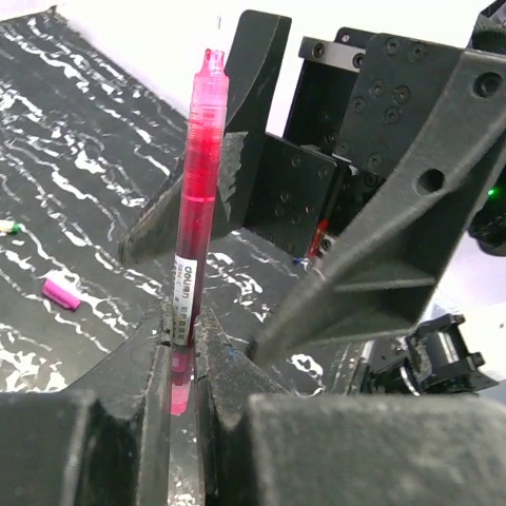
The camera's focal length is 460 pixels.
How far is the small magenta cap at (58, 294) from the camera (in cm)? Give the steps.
Physical size ≈ 4.2 cm
Edges: (43, 285), (78, 306)
Size in the image = sqrt((78 - 43)^2 + (306 - 285)^2) = 41 px
Distance from the camera = focal length * physical size / size in the image = 460 * 4.2 / 41 = 47.1 cm
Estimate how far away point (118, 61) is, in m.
0.782
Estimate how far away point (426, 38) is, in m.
0.589
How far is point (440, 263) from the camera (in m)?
0.169
